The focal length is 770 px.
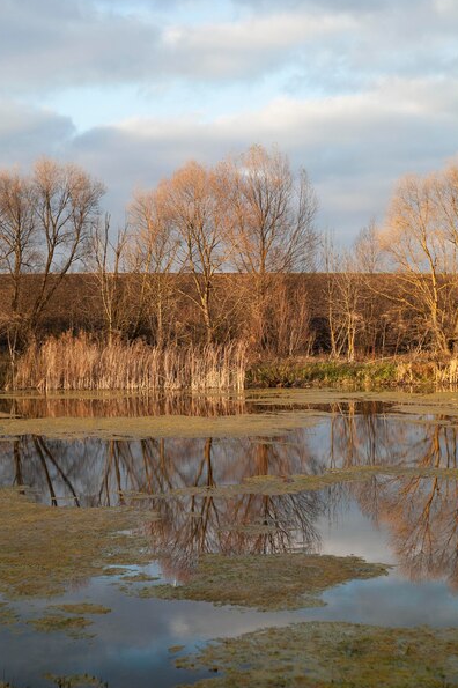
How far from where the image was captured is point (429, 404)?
17589 millimetres

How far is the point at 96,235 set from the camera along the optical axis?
32328 millimetres

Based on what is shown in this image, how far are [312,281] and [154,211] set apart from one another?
10.5 metres

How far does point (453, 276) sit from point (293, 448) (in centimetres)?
1735

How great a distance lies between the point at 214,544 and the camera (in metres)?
6.73

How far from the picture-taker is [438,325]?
2569 centimetres

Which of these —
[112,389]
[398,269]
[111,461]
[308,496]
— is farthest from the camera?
[398,269]

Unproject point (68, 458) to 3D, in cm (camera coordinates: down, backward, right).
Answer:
(170, -1139, -238)

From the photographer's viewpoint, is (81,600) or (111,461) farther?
(111,461)

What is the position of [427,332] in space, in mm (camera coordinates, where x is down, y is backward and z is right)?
(-418, -27580, 7158)

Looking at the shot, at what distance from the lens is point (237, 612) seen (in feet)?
16.5

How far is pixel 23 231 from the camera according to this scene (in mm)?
33151

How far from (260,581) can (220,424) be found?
8520mm

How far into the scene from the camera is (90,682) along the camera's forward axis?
4.03 m

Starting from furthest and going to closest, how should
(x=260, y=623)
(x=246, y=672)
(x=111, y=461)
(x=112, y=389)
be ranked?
(x=112, y=389)
(x=111, y=461)
(x=260, y=623)
(x=246, y=672)

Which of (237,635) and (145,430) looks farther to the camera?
(145,430)

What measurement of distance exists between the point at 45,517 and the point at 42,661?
3.48 meters

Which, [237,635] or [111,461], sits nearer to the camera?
[237,635]

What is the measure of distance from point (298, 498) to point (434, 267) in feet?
65.4

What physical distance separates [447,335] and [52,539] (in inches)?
840

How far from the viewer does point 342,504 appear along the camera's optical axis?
827cm

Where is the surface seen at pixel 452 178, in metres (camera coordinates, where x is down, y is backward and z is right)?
(-5.79, -26.69, 7.83)

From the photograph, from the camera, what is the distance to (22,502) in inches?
332
